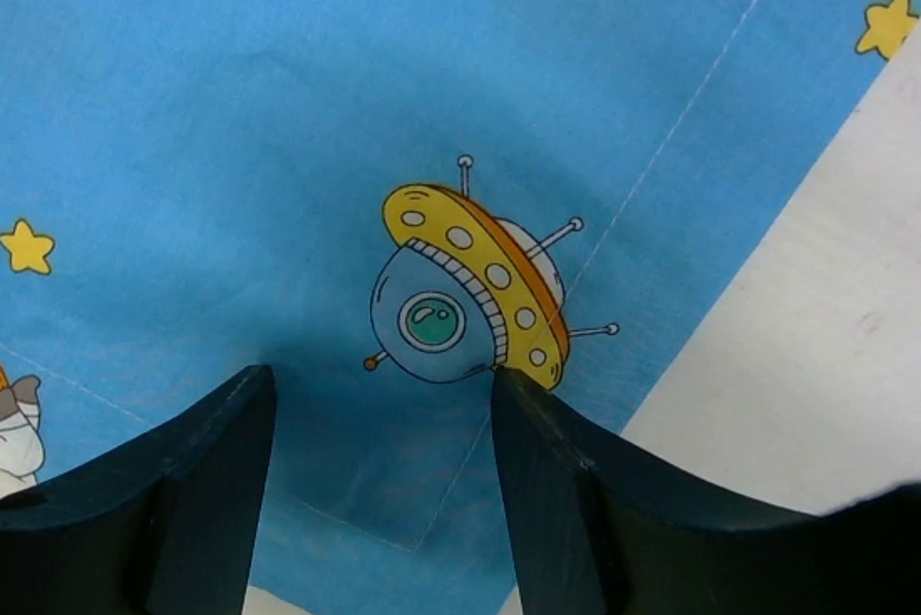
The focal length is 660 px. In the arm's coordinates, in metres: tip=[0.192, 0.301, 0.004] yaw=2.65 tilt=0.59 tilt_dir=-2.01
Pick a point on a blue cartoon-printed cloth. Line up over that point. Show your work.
Blue cartoon-printed cloth: at (141, 111)
Spot straight below the gripper: (379, 381)
Gap right in the image ≈ -0.047 m
Gap up in the image ≈ 0.059 m
Image right, in the arm's axes = (cos(yaw), sin(yaw)) = (cos(2.65), sin(2.65)) = (-0.882, 0.472)
Image up, in the arm's axes = (-sin(yaw), cos(yaw)) = (-0.472, -0.882)
Move = gap right × image right + gap up × image up = -0.047 × (-0.882, 0.472) + 0.059 × (-0.472, -0.882) = (0.014, -0.074) m
Goal = tip + move = (0.192, 0.301) + (0.014, -0.074) = (0.206, 0.227) m
Length of the move = √(0.014² + (-0.074)²) = 0.075 m
Lined up to begin with (within 0.02 m)? 0.075 ≥ 0.02, so no
